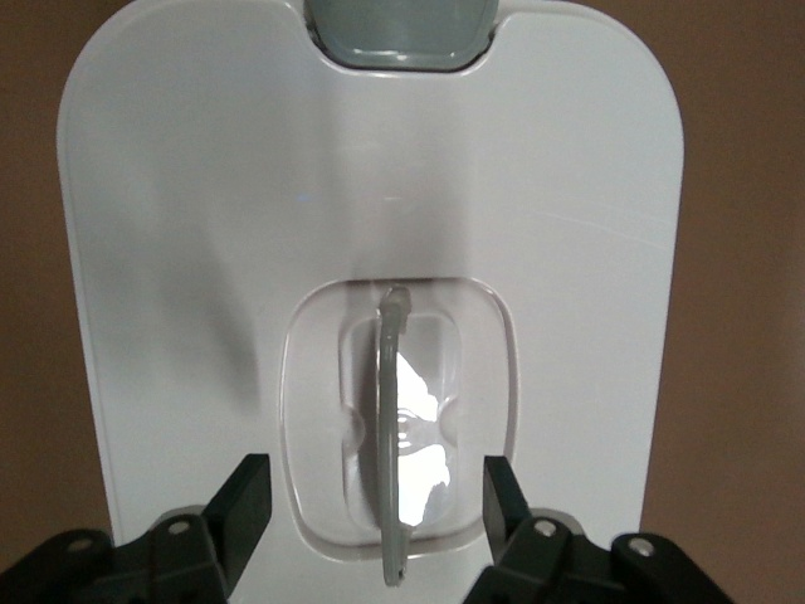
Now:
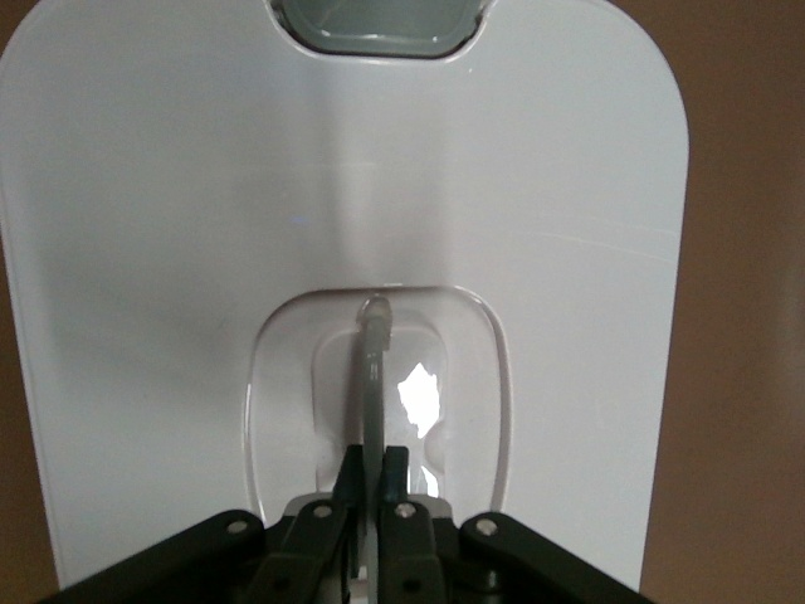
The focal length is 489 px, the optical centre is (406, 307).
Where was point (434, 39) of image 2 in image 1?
[451, 55]
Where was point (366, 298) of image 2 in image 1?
[388, 288]
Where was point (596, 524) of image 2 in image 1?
[596, 494]
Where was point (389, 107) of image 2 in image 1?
[410, 116]
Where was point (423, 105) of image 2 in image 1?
[440, 113]
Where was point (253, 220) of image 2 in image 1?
[288, 219]
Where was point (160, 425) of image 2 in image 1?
[204, 403]
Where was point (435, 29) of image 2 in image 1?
[453, 46]
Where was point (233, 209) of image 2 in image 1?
[270, 209]
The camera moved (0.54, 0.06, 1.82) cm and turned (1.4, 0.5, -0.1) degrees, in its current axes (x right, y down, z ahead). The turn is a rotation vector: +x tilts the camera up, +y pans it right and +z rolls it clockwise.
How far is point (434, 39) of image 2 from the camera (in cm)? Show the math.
Same point in image 1: (451, 55)
Lens distortion: small
With the camera's turn undone = (451, 55) rotated by (-1.4, -0.5, 0.1) degrees = (447, 70)
Disparity in y = 70 − 39 = 31 px
Pixels from centre = 70 − 307 = -237 px
Depth = (focal length × move down − pixels from centre × move ahead) ÷ disparity = (489 × 0.06 − (-237) × 1.82) ÷ 31 = (29.34 − (-431.34)) ÷ 31 = 460.68 ÷ 31 = 14.9 cm
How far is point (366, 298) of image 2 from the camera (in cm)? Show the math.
Same point in image 1: (388, 288)
Lens distortion: small
With the camera's turn undone = (388, 288) rotated by (-1.4, -0.5, 0.1) degrees = (384, 300)
Disparity in x = 384 − 366 = 18 px
Pixels from centre = 384 − 406 = -22 px
Depth = (focal length × move right − pixels from centre × move ahead) ÷ disparity = (489 × 0.54 − (-22) × 1.82) ÷ 18 = (264.06 − (-40.04)) ÷ 18 = 304.1 ÷ 18 = 16.9 cm
